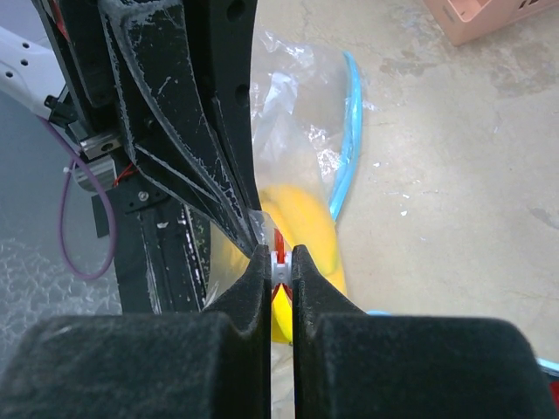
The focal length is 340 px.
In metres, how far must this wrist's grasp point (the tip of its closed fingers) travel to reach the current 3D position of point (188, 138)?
0.06

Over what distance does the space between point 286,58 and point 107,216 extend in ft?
1.13

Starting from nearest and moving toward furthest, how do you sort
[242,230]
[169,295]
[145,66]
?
1. [145,66]
2. [242,230]
3. [169,295]

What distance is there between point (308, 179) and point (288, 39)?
23.3cm

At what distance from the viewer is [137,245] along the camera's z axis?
1.509 ft

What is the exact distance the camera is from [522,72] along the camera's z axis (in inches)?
17.20

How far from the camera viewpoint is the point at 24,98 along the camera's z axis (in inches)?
13.53

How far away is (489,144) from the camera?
0.42m

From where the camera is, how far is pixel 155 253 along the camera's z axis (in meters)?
0.45

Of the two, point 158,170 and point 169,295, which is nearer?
point 158,170

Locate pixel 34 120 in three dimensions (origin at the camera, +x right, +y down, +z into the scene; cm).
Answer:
(-41.2, -15.3, 55.6)

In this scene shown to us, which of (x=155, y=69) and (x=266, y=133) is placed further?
(x=266, y=133)

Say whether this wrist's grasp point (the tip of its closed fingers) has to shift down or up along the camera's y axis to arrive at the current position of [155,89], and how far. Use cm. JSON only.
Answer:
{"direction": "up", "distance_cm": 5.7}

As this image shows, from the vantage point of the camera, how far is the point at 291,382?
384 mm

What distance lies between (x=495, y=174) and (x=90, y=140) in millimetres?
425

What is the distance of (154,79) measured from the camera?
111 millimetres

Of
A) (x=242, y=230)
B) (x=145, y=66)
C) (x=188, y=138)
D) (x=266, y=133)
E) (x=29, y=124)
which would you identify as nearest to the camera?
(x=145, y=66)

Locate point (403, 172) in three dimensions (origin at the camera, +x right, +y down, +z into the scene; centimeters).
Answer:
(14.8, -5.2, 42.9)

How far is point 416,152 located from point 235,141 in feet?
1.14

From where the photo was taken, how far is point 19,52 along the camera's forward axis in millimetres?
330

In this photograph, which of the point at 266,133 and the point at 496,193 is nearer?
the point at 496,193

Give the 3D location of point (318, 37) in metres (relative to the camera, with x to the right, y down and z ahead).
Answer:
(0.049, -0.263, 0.508)

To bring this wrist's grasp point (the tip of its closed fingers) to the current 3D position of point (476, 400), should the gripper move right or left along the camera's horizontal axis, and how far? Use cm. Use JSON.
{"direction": "right", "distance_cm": 1.8}

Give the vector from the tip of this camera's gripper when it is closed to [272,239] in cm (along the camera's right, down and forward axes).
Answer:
(-0.5, -0.3, 1.8)

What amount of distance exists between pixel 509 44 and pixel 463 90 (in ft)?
0.30

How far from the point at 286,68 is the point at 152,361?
20.61 inches

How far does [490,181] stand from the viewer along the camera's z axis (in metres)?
0.41
